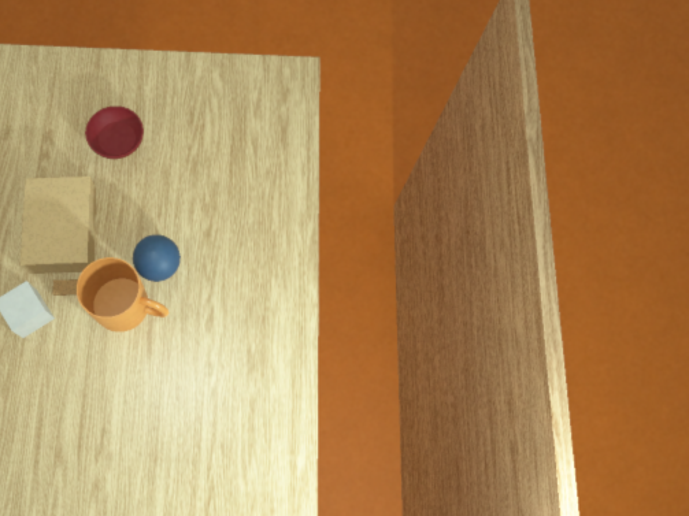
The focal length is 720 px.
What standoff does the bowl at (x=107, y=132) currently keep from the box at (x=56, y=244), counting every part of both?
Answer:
42 mm
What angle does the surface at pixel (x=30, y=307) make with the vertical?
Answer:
89 degrees
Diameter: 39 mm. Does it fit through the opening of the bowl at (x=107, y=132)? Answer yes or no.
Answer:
yes
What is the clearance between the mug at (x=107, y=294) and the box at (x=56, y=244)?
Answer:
24 mm
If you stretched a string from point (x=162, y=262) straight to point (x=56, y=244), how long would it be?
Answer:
153 mm
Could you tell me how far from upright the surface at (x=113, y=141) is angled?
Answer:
90 degrees
